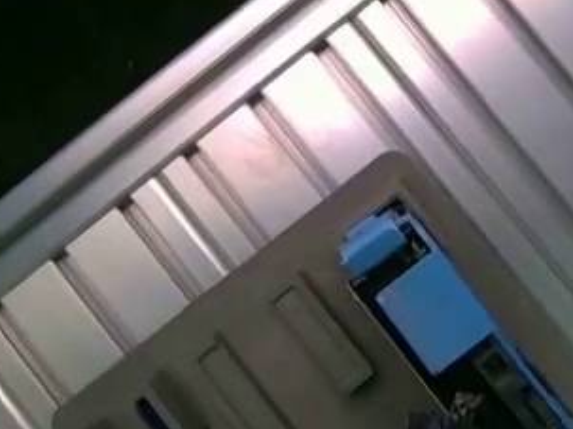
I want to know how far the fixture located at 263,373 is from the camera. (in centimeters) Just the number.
35.3

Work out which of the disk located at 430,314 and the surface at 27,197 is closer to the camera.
disk located at 430,314

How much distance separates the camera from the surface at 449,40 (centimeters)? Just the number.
34.3

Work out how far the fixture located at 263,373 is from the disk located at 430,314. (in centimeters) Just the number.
17.1

